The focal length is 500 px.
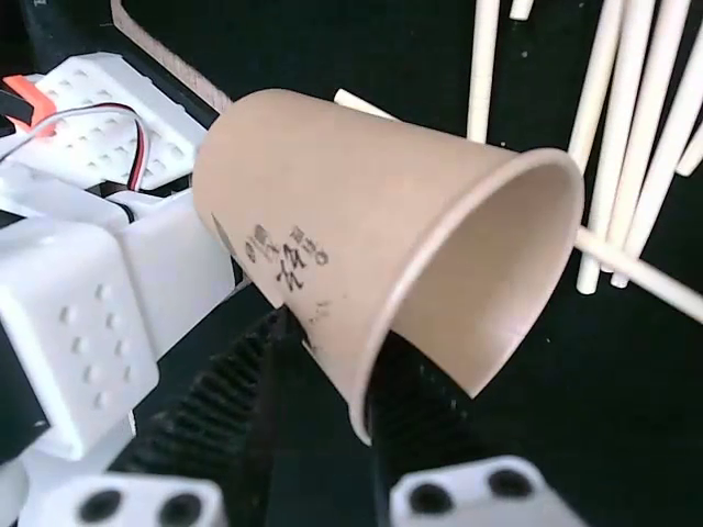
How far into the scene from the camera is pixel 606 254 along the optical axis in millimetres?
160

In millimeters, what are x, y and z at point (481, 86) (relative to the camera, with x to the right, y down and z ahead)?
(43, -54, 160)

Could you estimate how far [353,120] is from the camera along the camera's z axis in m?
0.130

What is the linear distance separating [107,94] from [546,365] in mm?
215

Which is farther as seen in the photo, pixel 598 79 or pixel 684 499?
pixel 684 499

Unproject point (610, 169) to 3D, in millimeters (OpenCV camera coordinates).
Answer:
(80, -26, 151)

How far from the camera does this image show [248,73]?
0.202 metres

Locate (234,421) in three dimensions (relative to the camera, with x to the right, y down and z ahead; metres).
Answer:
(-0.021, 0.031, 0.094)

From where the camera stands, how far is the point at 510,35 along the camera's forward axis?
155mm

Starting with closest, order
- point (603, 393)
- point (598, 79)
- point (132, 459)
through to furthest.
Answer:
point (132, 459) → point (598, 79) → point (603, 393)

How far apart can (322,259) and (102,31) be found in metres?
0.177

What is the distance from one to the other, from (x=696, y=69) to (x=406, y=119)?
9.0 cm

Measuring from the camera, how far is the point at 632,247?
0.522 ft

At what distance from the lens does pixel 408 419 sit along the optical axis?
0.095 m

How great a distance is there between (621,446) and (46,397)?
0.202 metres

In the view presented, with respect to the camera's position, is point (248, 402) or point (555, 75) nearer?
point (248, 402)

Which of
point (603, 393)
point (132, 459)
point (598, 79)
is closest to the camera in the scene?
point (132, 459)

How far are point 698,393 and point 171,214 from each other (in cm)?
19.6

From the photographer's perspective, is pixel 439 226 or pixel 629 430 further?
pixel 629 430

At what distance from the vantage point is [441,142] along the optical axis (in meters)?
0.111

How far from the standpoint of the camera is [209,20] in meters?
0.198

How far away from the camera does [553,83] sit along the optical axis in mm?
158
